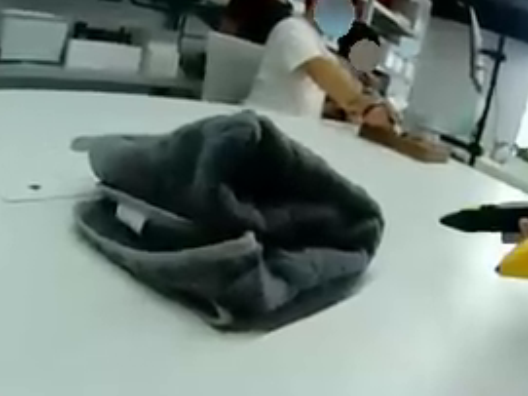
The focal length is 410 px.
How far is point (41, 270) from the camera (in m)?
0.222
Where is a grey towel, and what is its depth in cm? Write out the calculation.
Pixel: (221, 213)
Endpoints: (160, 292), (277, 128)
Apparent span = √((277 − 160)² + (292 − 128)²) = 201 px
True span ≈ 11.3 cm
Distance from the camera = focal length × true span ÷ apparent span = 410 × 11.3 ÷ 201 = 23.0 cm
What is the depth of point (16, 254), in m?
0.229
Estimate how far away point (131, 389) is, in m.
0.162
